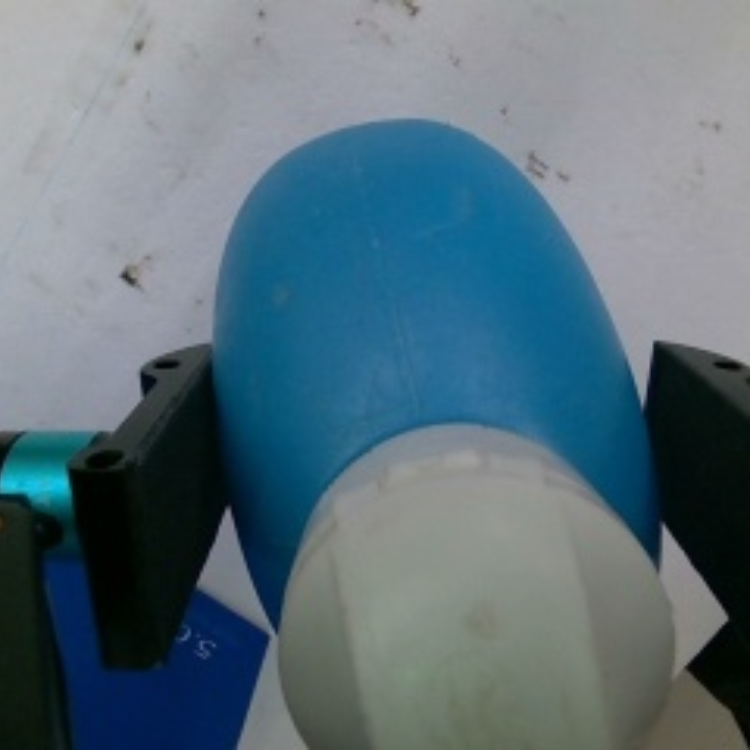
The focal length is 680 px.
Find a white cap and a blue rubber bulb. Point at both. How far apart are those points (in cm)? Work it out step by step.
White cap: at (476, 617), depth ≈ 5.5 cm
Blue rubber bulb: at (414, 317), depth ≈ 8.5 cm
Difference across the image ≈ 2.7 cm
Depth difference = 8.5 − 5.5 = 3.0 cm
Total distance = √(difference across the image² + depth difference²) = √(2.7² + 3.0²) = 4.0 cm
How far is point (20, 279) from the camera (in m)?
0.240
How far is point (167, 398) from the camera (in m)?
0.089
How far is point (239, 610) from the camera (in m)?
0.264
